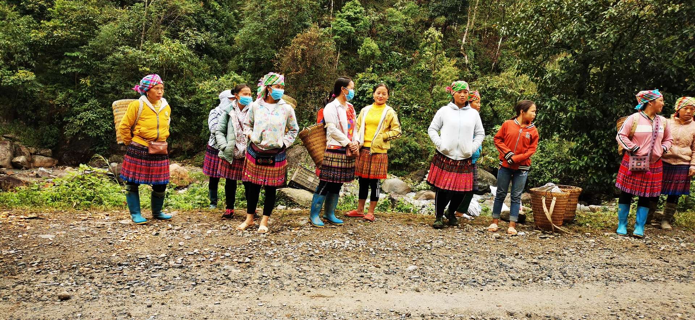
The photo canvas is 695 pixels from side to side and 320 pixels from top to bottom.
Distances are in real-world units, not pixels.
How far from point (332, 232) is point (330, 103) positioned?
5.08ft

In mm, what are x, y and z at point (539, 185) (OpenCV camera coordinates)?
(5629, 747, 12383)

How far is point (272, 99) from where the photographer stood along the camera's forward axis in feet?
15.6

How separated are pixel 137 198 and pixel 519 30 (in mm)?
7400

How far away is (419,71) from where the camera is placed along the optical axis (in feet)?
58.0

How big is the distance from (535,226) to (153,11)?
1810cm

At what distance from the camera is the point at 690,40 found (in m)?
6.66

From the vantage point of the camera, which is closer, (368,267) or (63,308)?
(63,308)

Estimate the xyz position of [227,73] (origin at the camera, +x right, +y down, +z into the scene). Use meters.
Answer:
(-5.67, -4.09, 19.95)

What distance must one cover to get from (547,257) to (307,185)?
5.47 meters

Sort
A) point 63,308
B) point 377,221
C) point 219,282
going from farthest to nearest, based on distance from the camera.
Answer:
point 377,221, point 219,282, point 63,308

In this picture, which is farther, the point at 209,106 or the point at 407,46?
the point at 407,46

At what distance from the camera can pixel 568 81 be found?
26.4 feet

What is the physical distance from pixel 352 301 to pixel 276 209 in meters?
3.81

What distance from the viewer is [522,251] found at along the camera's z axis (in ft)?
15.6

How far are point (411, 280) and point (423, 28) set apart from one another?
21.1 meters

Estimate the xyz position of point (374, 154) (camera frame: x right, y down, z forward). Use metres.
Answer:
(0.34, -0.07, 5.35)

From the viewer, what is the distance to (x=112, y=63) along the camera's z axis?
16.9 m

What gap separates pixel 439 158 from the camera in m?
5.40

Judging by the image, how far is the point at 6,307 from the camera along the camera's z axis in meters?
3.11

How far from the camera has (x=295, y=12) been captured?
19.3 meters

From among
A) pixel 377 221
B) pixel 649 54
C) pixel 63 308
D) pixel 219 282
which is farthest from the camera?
pixel 649 54

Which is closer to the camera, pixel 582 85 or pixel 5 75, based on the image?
pixel 582 85
